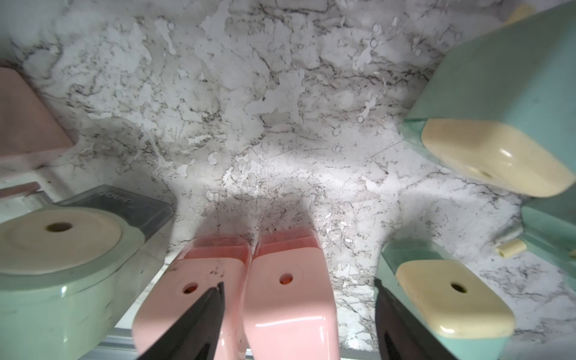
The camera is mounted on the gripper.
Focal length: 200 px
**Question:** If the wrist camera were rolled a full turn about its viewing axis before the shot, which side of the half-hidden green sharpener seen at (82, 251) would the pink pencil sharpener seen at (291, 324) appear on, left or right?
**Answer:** Right.

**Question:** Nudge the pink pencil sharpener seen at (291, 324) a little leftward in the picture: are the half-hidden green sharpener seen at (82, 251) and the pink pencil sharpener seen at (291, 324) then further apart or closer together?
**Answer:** Closer together.

